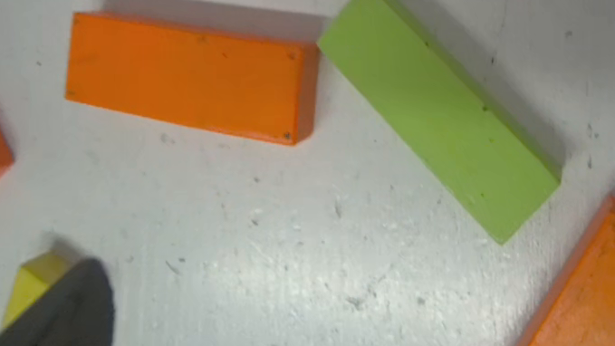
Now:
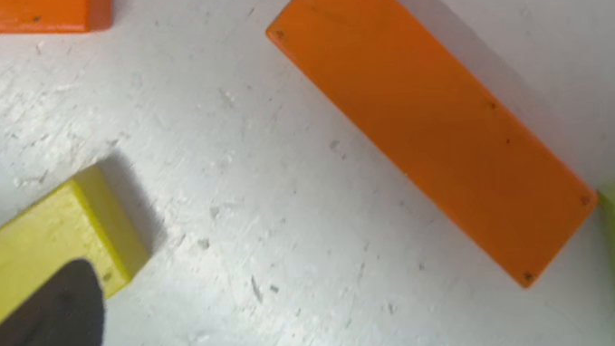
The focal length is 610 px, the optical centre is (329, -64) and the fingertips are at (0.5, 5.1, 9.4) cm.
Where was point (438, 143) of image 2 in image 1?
[188, 89]
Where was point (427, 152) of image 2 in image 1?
[188, 99]
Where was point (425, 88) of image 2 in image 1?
[162, 60]
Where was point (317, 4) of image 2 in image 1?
[79, 57]
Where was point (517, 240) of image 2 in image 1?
[268, 114]
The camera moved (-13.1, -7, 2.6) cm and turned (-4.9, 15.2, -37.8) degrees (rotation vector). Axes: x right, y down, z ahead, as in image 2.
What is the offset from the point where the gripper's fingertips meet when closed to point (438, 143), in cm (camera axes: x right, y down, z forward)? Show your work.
Match in image 1: (188, 89)
Lens distortion: small
Without the rotation = (188, 89) rotated by (4.9, -15.2, 37.8) degrees = (-41, -133)
Disparity in x = -41 - 438 = -479 px
Pixels from centre = -41 - 329 = -370 px
Depth = (focal length * move right - pixels from centre * move ahead) / disparity = (610 * (-13.1) - (-370) * 2.6) / (-479) = (-7991 - (-962)) / (-479) = -7029 / (-479) = 14.7 cm
Right of the camera ~ 2.6 cm
Down from the camera ~ 4.6 cm
From the fingertips = (right, down, depth) - fingertips = (2.6, 4.6, 14.7) - (0.5, 5.1, 9.4) = (2.1, -0.5, 5.3) cm
Between the fingers? no
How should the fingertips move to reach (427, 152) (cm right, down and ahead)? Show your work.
Match in image 1: (188, 99)
Lens distortion: small
Without the rotation = (188, 99) rotated by (4.9, -15.2, 37.8) degrees = (-48, -124)
Disparity in x = -48 - 427 = -475 px
Pixels from centre = -48 - 329 = -377 px
Depth = (focal length * move right - pixels from centre * move ahead) / disparity = (610 * (-13.1) - (-377) * 2.6) / (-475) = (-7991 - (-980.2)) / (-475) = -7010.8 / (-475) = 14.8 cm
Right of the camera ~ 2.4 cm
Down from the camera ~ 4.9 cm
From the fingertips = (right, down, depth) - fingertips = (2.4, 4.9, 14.8) - (0.5, 5.1, 9.4) = (1.9, -0.2, 5.4) cm
Between the fingers? no
